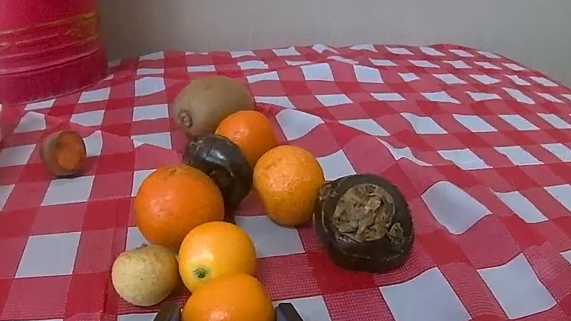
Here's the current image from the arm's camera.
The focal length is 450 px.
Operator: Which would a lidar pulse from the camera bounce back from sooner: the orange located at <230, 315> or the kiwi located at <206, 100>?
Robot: The orange.
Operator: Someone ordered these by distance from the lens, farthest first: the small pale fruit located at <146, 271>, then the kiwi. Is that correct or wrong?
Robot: Wrong.
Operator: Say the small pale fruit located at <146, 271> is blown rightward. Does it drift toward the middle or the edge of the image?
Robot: The middle.
